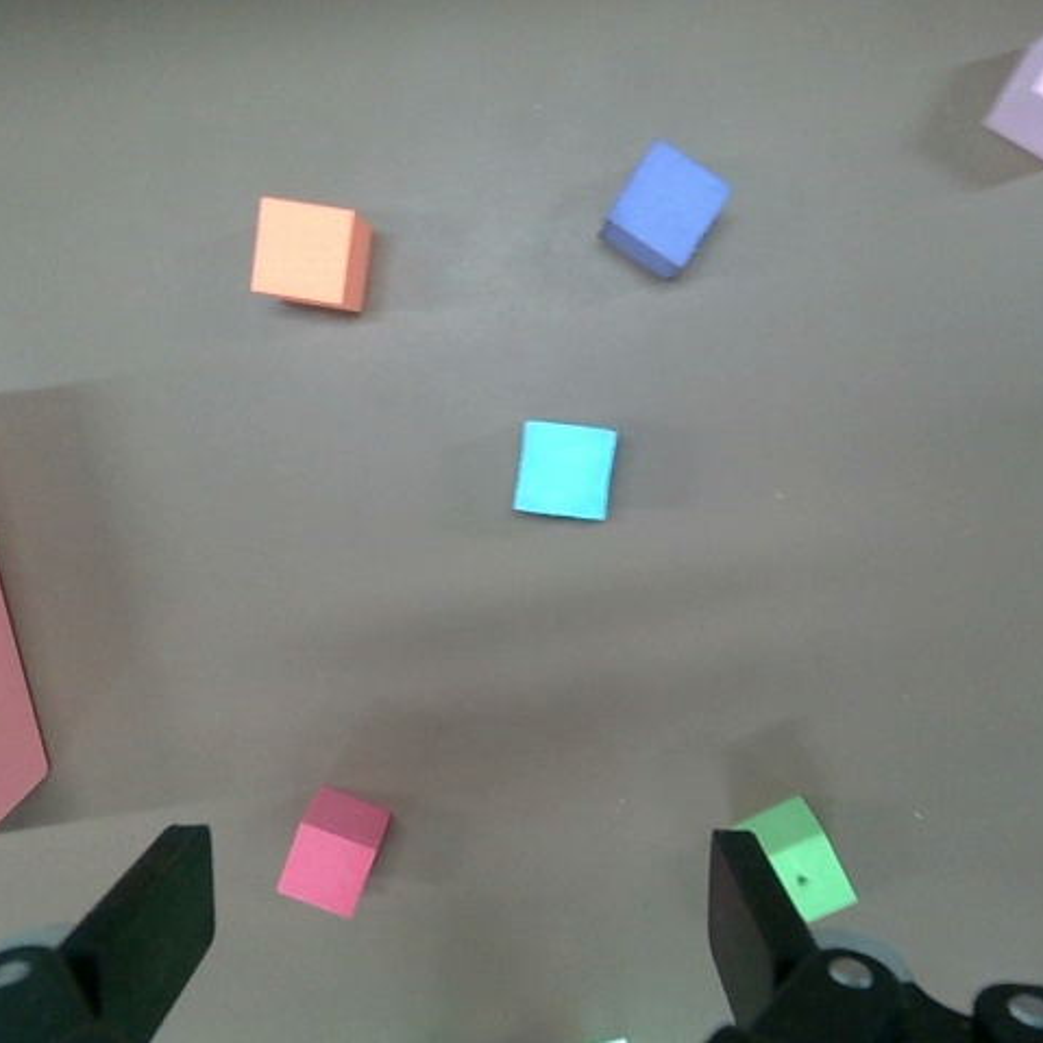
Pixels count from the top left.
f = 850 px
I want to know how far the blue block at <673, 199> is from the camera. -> 20.9 inches.
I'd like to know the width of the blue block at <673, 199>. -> 2.3 inches.
